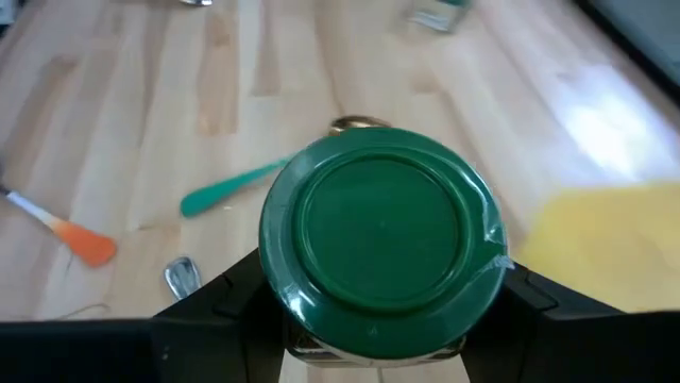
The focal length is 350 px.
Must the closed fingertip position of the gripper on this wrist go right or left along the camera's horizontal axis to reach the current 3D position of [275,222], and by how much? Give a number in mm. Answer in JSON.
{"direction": "left", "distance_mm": 23}

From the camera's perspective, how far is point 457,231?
0.212ft

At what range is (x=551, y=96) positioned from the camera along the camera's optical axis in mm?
363

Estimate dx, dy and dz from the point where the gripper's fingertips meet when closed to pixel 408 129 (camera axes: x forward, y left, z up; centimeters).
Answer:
(22.4, -5.7, 7.7)

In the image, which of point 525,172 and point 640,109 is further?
point 640,109

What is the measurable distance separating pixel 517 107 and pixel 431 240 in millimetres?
346

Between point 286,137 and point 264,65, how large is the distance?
0.367ft

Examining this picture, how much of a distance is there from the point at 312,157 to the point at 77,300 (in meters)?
0.257

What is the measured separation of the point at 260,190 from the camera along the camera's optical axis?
291 millimetres

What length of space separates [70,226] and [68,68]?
0.211 metres

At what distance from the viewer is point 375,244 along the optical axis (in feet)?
0.209

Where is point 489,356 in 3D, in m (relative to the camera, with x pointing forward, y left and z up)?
(0.079, -0.035, -0.038)

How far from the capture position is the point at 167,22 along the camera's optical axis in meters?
0.426

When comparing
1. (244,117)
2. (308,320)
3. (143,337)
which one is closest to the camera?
(143,337)

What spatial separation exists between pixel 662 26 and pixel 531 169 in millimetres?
280

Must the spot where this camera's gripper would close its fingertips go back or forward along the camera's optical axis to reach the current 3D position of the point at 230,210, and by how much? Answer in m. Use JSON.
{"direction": "forward", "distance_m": 0.171}

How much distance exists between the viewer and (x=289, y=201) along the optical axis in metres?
0.069

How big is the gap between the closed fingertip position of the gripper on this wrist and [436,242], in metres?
0.047

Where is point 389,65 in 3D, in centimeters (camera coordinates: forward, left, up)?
(38.7, -5.7, 13.9)

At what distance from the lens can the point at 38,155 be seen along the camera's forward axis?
1.009 feet

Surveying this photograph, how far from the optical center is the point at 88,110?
341 millimetres

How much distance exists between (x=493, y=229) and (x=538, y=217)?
253 millimetres

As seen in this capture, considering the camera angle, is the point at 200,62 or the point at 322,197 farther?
the point at 200,62

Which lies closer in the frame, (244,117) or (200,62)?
(244,117)

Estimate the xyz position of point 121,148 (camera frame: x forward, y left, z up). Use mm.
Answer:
(315, 198, 38)

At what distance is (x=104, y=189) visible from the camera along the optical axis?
0.290 metres

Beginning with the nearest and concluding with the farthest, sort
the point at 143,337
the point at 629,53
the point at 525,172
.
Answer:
the point at 143,337, the point at 525,172, the point at 629,53
